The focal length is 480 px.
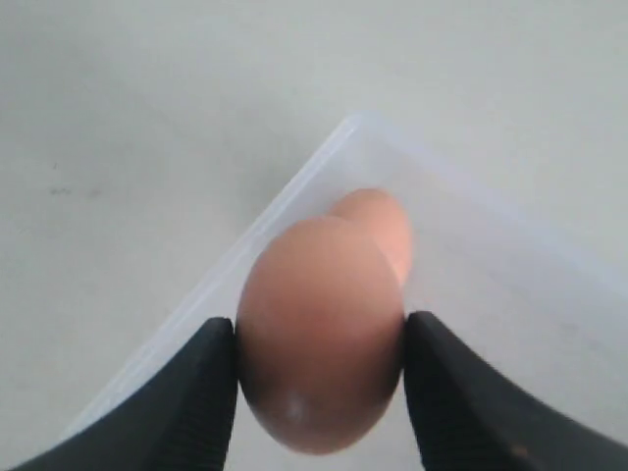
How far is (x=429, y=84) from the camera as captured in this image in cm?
25.7

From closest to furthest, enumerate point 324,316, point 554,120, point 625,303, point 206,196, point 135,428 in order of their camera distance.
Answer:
1. point 135,428
2. point 324,316
3. point 625,303
4. point 554,120
5. point 206,196

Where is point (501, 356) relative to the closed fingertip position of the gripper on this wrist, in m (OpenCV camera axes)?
(0.080, 0.027, 0.090)

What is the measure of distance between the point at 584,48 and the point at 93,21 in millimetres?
300

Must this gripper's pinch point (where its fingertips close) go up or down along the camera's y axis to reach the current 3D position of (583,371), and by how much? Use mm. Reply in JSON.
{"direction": "down", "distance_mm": 30}

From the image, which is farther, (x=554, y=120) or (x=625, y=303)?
(x=554, y=120)

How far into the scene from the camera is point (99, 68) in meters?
0.317

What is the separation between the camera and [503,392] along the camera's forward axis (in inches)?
3.17

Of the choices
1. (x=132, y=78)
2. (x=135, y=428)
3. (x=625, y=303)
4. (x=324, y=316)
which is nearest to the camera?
(x=135, y=428)

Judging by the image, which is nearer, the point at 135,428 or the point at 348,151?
the point at 135,428

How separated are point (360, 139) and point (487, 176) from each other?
0.218ft

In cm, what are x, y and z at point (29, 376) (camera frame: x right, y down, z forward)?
(-15.0, 8.5, 26.0)

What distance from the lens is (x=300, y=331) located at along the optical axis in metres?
0.105

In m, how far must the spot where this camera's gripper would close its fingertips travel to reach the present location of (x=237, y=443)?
0.131

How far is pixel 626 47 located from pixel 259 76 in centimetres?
19.0

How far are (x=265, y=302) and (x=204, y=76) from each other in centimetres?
21.9

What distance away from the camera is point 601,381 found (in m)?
0.200

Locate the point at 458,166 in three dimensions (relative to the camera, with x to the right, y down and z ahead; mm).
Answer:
(72, -25, 240)

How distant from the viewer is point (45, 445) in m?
0.245

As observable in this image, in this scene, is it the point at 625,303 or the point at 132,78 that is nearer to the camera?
the point at 625,303

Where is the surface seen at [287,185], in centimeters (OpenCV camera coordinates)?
(-1.3, -1.7, 25.9)

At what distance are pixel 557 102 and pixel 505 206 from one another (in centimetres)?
5.9

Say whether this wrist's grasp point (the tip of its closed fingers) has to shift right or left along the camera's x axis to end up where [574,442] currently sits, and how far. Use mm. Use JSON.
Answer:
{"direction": "right", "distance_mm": 34}

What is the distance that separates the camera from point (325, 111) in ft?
0.878

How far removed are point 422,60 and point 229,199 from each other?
0.129 metres

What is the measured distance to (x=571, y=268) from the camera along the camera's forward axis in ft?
0.705

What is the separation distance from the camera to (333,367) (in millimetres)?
103
